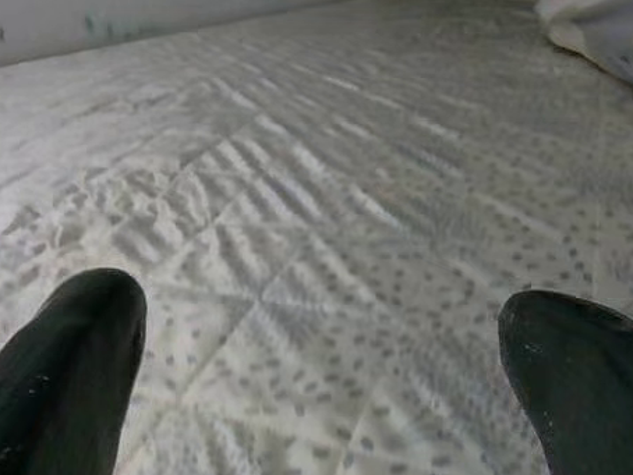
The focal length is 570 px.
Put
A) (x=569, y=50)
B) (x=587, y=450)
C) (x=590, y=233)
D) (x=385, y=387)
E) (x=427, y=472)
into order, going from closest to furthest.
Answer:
(x=587, y=450) < (x=427, y=472) < (x=385, y=387) < (x=590, y=233) < (x=569, y=50)

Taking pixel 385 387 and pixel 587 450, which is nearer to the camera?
pixel 587 450

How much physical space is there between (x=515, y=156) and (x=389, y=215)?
0.515ft

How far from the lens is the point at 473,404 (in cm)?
28.8

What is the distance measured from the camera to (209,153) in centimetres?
62.8

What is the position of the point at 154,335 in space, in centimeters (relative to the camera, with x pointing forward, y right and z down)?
(36.1, -10.6, 6.4)

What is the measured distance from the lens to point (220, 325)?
363mm

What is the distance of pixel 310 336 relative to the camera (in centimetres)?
34.5

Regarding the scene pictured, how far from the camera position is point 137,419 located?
299mm

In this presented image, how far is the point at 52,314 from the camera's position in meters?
0.078

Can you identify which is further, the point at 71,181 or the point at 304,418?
the point at 71,181

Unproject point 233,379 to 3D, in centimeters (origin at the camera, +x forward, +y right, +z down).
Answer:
(31.9, -4.8, 8.2)

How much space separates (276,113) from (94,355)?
67.2 cm

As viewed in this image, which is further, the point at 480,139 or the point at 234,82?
the point at 234,82

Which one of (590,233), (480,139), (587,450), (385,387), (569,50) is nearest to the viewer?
(587,450)

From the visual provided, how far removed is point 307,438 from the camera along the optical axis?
27.9 centimetres

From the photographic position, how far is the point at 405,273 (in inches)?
15.42

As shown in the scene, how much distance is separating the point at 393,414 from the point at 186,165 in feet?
1.324

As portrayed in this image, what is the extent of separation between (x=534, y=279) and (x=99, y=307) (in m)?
0.339

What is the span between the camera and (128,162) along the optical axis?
2.066ft

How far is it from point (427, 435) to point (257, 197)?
0.988ft

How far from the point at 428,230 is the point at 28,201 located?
0.404 meters

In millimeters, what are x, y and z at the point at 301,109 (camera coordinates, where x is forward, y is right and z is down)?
(725, -20, -160)
